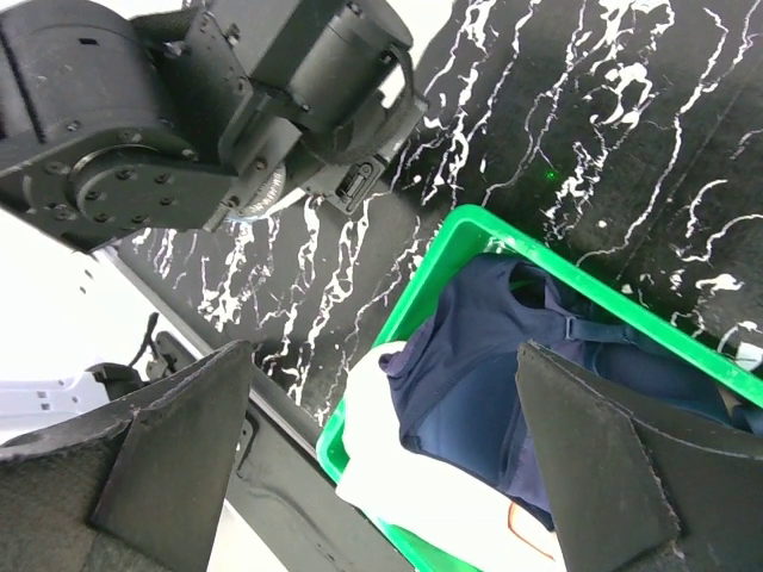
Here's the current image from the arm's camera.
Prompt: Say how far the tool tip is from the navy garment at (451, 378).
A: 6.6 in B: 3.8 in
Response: A

